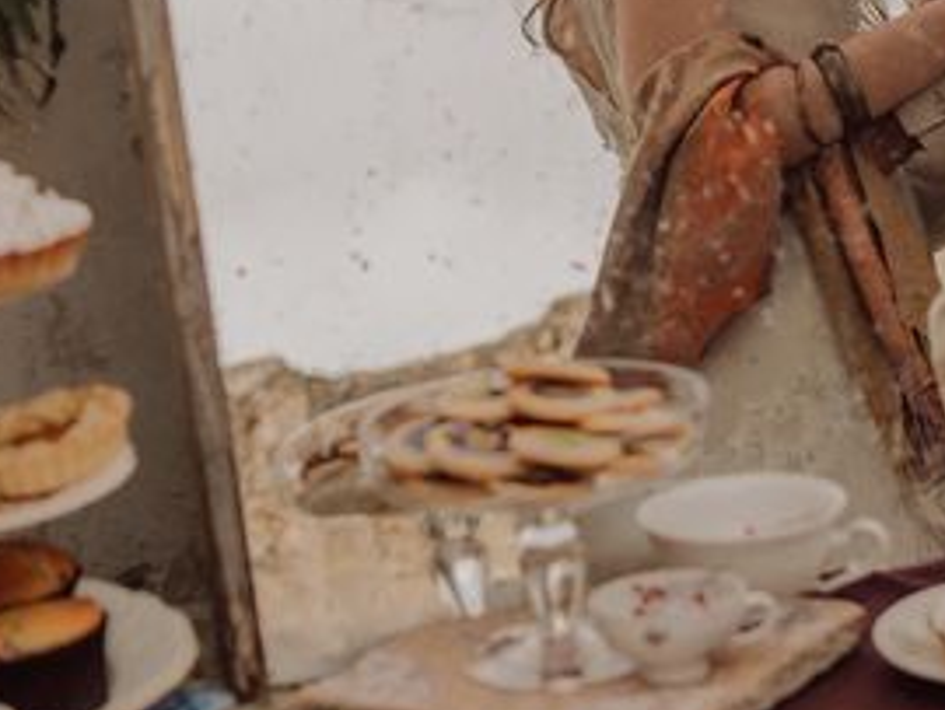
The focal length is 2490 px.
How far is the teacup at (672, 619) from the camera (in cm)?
212.9
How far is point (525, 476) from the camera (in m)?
2.207
